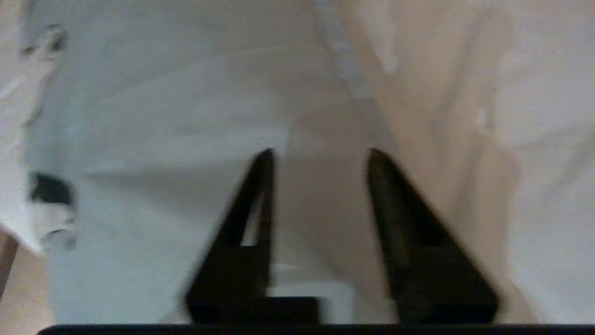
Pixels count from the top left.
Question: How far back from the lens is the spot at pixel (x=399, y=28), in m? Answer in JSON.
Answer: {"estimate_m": 0.302}

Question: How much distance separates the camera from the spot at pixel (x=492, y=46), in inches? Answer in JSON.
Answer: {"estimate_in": 10.6}

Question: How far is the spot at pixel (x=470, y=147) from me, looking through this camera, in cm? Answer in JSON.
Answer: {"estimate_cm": 26.0}

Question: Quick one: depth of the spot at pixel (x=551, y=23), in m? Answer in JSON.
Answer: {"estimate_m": 0.258}

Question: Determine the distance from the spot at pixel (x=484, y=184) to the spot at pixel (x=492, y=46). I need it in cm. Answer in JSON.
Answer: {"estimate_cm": 12.7}

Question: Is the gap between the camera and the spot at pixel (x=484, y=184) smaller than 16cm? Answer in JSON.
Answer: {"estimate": false}

